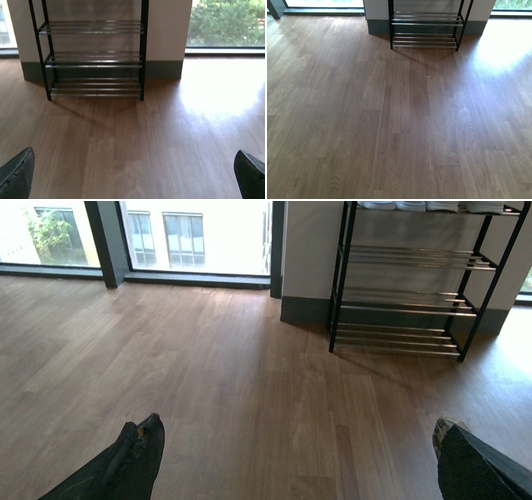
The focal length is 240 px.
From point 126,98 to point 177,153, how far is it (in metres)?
0.429

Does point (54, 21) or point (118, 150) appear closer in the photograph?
point (118, 150)

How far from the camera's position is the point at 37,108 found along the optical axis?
1139mm

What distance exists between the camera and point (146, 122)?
1.083 m

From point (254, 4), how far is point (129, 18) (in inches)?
34.67

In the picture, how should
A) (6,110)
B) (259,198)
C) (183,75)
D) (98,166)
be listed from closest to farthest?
1. (259,198)
2. (98,166)
3. (6,110)
4. (183,75)

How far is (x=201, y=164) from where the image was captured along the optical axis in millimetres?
890

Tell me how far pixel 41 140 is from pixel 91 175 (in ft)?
0.918

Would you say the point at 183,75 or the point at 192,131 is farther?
the point at 183,75

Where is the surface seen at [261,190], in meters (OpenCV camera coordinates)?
(0.044, 0.031, 0.085)

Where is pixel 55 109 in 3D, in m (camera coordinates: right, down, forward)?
(-0.374, 0.048, 1.143)

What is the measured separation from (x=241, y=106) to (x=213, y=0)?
0.728 m

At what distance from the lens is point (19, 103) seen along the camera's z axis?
1.179 meters

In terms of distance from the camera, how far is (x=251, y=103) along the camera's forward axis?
4.065ft

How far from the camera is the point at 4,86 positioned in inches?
51.74

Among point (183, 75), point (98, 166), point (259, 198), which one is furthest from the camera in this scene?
point (183, 75)

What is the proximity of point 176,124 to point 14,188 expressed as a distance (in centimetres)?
103.5

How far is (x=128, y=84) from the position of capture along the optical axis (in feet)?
4.331

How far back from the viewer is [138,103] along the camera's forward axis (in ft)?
3.982

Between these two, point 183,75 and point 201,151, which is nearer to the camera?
point 201,151

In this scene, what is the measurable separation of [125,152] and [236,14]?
3.983 ft

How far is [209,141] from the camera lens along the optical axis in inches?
39.13

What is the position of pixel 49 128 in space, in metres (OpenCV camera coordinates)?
(-0.362, 0.125, 1.023)
